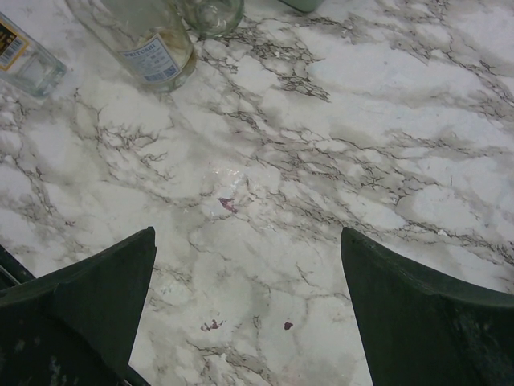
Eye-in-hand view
**Question:** Shifting the bare marble near (361, 114) which way, right or left in the camera view, would widen the horizontal gap between it and the bottle near (29, 67)?
**Answer:** right

**Question:** Scanning the image from right to left, is the bare marble near (361, 114) passed before the bottle near (29, 67)?
**Answer:** yes

